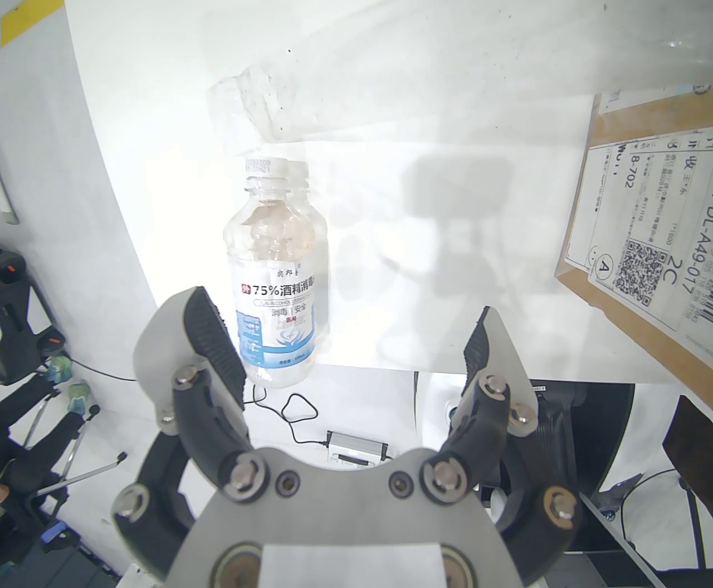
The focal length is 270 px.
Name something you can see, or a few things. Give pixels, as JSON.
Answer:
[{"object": "black cable", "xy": [291, 408]}]

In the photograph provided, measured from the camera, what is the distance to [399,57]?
16.3 centimetres

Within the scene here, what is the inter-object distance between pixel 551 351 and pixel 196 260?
0.34 metres

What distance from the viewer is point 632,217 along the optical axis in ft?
0.40

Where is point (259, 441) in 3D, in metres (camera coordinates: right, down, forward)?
(-0.457, 0.758, 1.361)

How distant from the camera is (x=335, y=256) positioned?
231 mm

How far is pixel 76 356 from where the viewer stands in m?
1.43

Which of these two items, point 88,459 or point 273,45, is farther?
point 88,459

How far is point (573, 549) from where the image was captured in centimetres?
56.1

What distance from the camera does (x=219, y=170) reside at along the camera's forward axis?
0.22m

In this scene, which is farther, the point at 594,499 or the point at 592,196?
the point at 594,499

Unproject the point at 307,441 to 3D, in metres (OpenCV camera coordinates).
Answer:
(-0.191, 0.707, 1.281)

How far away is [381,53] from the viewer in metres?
0.16

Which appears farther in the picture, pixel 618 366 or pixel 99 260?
pixel 99 260

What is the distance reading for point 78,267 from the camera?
113.3 centimetres

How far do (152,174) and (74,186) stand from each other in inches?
47.05

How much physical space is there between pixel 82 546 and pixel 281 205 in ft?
19.70

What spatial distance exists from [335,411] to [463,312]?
1073 millimetres
